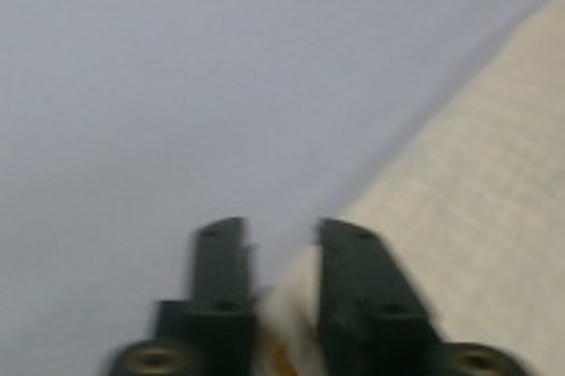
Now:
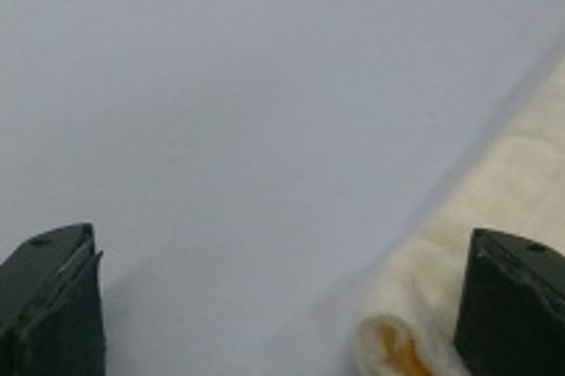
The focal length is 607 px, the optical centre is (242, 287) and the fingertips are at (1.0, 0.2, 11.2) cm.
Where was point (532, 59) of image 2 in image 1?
[398, 131]
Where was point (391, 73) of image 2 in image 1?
[282, 141]
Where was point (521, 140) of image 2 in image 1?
[395, 179]
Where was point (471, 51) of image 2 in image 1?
[349, 124]
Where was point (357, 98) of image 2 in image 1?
[253, 162]
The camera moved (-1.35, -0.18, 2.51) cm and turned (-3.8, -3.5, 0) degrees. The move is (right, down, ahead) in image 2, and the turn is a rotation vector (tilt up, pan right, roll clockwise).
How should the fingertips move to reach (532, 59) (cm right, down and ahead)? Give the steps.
In image 1: (398, 131)
Lens distortion: small
With the camera's turn undone = (398, 131) rotated by (3.8, 3.5, 0) degrees = (442, 84)
Disparity in x = 442 - 532 = -90 px
Pixels from centre = 442 - 242 = 200 px
Depth = (focal length × move right - pixels from centre × move ahead) / disparity = (607 × (-1.35) - 200 × 2.51) / (-90) = (-819.45 - 502) / (-90) = -1321.45 / (-90) = 14.7 cm
Right of the camera = (x - centre x) × depth / focal length = (532 - 242) × 14.7 / 607 = 7.0 cm
Down from the camera = (y - centre y) × depth / focal length = (59 - 287) × 14.7 / 607 = -5.5 cm
From the fingertips = (right, down, depth) - fingertips = (7.0, -5.5, 14.7) - (1.0, 0.2, 11.2) = (6.0, -5.7, 3.5) cm
Between the fingers? no
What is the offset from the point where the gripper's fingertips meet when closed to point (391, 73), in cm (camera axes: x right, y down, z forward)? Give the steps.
In image 1: (282, 141)
Lens distortion: small
With the camera's turn undone = (282, 141) rotated by (3.8, 3.5, 0) degrees = (321, 97)
Disparity in x = 321 - 391 = -70 px
Pixels from centre = 321 - 242 = 79 px
Depth = (focal length × move right - pixels from centre × move ahead) / disparity = (607 × (-1.35) - 79 × 2.51) / (-70) = (-819.45 - 198.29) / (-70) = -1017.74 / (-70) = 14.5 cm
Right of the camera = (x - centre x) × depth / focal length = (391 - 242) × 14.5 / 607 = 3.6 cm
Down from the camera = (y - centre y) × depth / focal length = (73 - 287) × 14.5 / 607 = -5.1 cm
From the fingertips = (right, down, depth) - fingertips = (3.6, -5.1, 14.5) - (1.0, 0.2, 11.2) = (2.6, -5.3, 3.3) cm
Between the fingers? no
